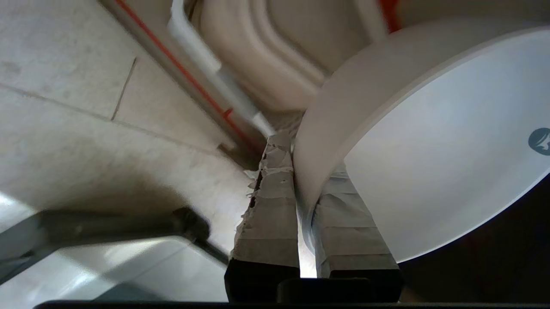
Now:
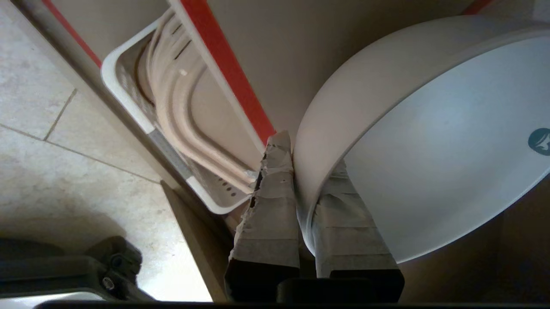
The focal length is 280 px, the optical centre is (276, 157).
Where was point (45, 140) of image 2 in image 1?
[113, 119]
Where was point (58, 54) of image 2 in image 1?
[120, 26]
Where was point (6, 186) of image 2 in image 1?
[87, 166]
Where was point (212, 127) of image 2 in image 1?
[290, 27]
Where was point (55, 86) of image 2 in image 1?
[115, 68]
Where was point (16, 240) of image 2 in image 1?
[102, 215]
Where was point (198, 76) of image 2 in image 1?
out of view
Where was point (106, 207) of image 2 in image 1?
[171, 181]
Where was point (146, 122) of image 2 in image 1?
[214, 60]
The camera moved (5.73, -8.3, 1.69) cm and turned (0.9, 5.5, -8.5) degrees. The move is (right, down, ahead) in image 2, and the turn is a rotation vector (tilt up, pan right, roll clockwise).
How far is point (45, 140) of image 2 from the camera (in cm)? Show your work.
Same point in image 1: (113, 119)
Lens distortion: small
Corrected for the turn = (113, 119) rotated by (-0.9, -5.5, 8.5) degrees = (83, 94)
Disparity in y = 94 - 140 = -46 px
Pixels from centre = 94 - 157 = -63 px
Depth = (focal length * move down - pixels from centre * move ahead) / disparity = (280 * (-8.3) - (-63) * 1.69) / (-46) = (-2324 - (-106.47)) / (-46) = -2217.53 / (-46) = 48.2 cm
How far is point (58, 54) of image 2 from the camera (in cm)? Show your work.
Same point in image 1: (120, 26)
Lens distortion: small
Corrected for the turn = (120, 26) rotated by (-0.9, -5.5, 8.5) degrees = (107, -1)
Disparity in y = -1 - 54 = -55 px
Pixels from centre = -1 - 157 = -158 px
Depth = (focal length * move down - pixels from centre * move ahead) / disparity = (280 * (-8.3) - (-158) * 1.69) / (-55) = (-2324 - (-267.02)) / (-55) = -2056.98 / (-55) = 37.4 cm
